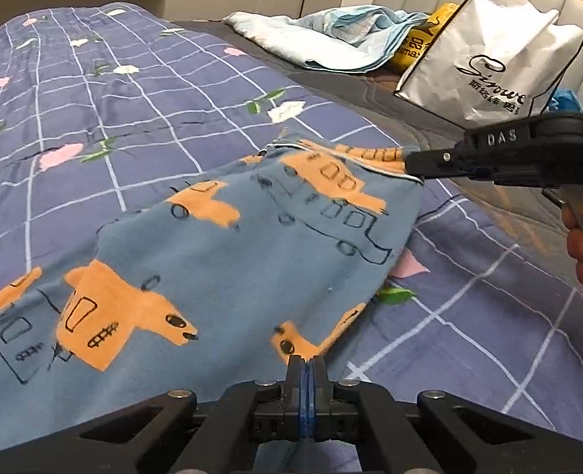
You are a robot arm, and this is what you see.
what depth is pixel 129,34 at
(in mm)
The z-distance from the camera to pixel 129,34 is 681 mm.

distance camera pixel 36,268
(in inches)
The depth of pixel 36,268 is 7.4 in.

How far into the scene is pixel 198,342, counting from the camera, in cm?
Looking through the camera, pixel 198,342 is about 16.8 cm away.

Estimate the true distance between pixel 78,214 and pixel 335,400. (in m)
Pixel 78,214 and pixel 335,400 are 0.210 m apart.

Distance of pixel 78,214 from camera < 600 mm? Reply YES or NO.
YES.

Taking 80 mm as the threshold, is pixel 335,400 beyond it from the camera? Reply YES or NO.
YES.

